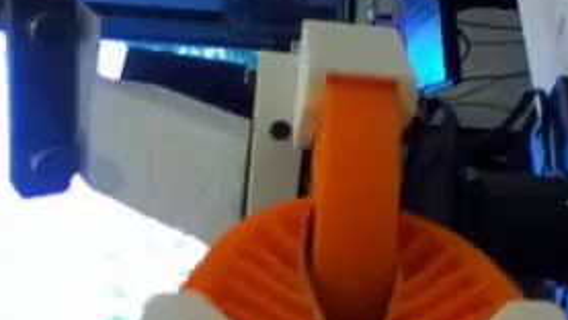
I'd like the distance from the camera to the smooth orange blade located at x=357, y=202. Measure in inches. Tell me briefly.
Answer:
Its depth is about 6 inches.
Can you measure the surface at x=160, y=68 to the smooth orange blade located at x=357, y=202 (inches)? Tell me briefly.
Answer:
Roughly 10 inches.
Estimate how far from the lens the surface at x=160, y=68 is. Measure in inches. Tell me briefly.
Answer:
The surface at x=160, y=68 sits about 15 inches away.
farther from camera: the surface at x=64, y=83 than the surface at x=275, y=142?
Answer:
Yep
The surface at x=347, y=224 and the surface at x=495, y=214: which is further from the camera? Tell me briefly.
Answer:
My answer is the surface at x=495, y=214.
What is the distance between the camera and the surface at x=187, y=197 (inches)? Tell me briefly.
Answer:
It's about 13 inches away.
Compute the depth of the surface at x=497, y=310 in camera coordinates. Measure in inches. Tell me briefly.
Answer:
That's 5 inches.
